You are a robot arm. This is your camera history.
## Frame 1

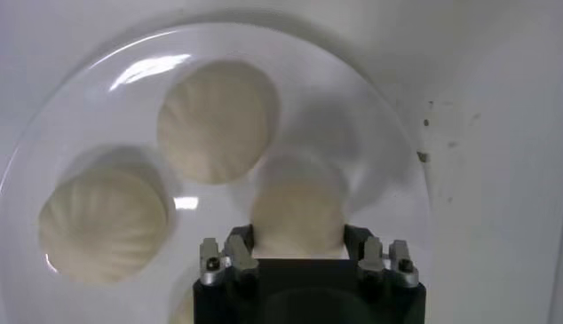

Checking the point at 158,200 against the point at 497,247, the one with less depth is the point at 158,200.
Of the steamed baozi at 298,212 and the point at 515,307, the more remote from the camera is the point at 515,307.
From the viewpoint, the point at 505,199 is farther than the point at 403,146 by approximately 3.5 centimetres.
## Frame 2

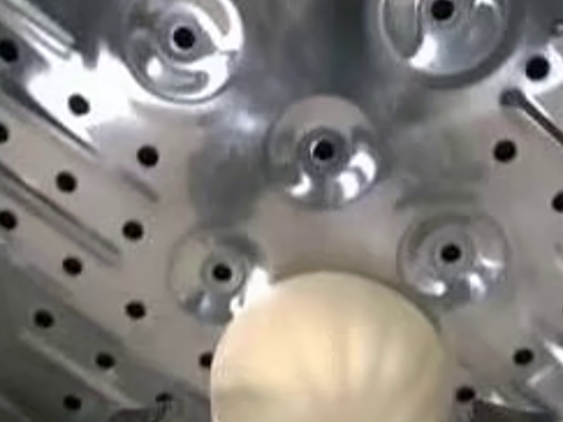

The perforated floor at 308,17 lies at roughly 21.2 centimetres from the camera.
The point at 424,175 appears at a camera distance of 22.6 centimetres.
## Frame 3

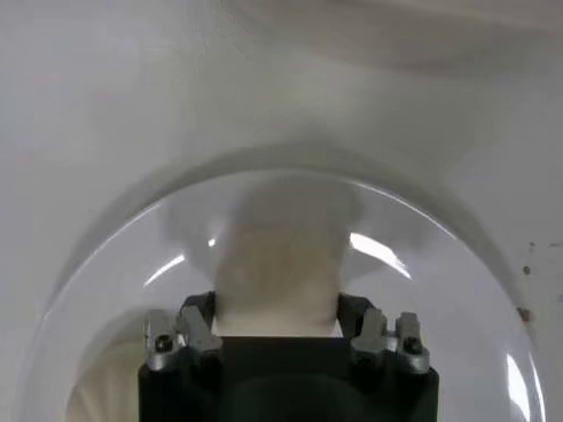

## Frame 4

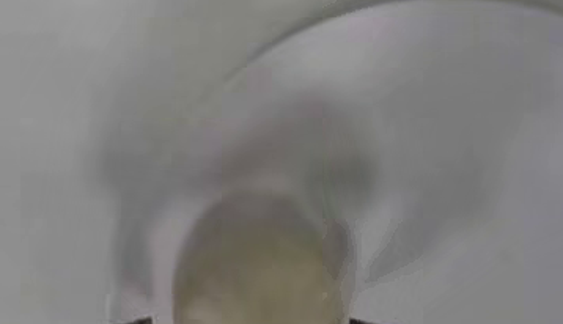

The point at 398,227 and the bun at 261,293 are 7.5 centimetres apart.
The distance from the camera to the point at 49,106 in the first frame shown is 20.5 centimetres.
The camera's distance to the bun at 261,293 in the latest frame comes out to 24.4 centimetres.
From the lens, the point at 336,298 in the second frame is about 23.9 centimetres away.
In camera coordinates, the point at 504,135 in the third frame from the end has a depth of 22.0 centimetres.
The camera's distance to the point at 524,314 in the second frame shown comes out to 24.0 centimetres.
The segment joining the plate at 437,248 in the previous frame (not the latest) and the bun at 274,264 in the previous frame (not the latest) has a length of 9.9 centimetres.
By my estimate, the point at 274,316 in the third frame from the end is 23.6 centimetres from the camera.
